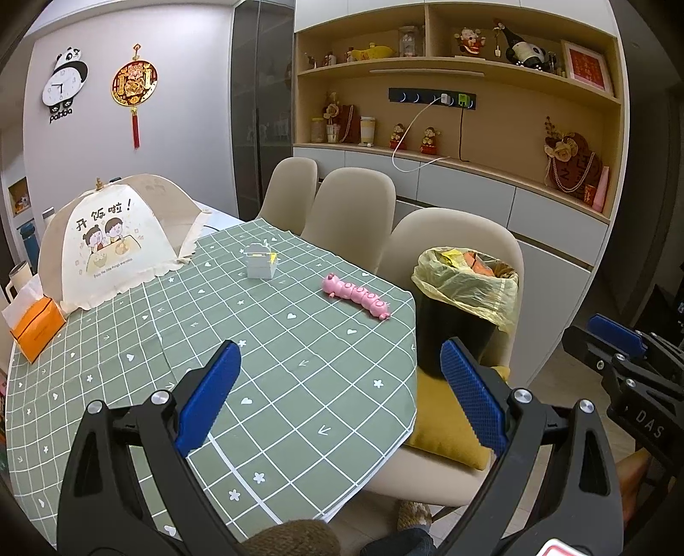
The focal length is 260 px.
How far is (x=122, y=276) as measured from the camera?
0.478 meters

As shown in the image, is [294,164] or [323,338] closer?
[323,338]

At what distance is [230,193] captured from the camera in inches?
84.15

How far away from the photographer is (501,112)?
0.877 metres

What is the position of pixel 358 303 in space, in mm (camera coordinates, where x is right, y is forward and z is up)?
(35, 478, -57)

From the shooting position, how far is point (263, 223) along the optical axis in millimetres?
809

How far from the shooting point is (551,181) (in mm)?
846

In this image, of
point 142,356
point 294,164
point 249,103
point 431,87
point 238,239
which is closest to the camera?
point 142,356

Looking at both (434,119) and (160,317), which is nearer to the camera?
(160,317)

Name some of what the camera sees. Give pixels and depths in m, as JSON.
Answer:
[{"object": "carton", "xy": [260, 264], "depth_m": 0.524}]

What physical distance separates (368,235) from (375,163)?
1.187 feet

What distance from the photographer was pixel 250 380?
1.067ft

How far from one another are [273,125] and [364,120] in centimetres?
62.7

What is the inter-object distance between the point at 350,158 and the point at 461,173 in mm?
568

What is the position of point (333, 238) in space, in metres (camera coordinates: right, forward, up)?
(-0.029, 1.210, 0.155)

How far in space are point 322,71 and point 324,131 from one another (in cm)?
39.1

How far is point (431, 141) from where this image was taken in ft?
3.716

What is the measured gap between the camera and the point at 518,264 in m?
0.558
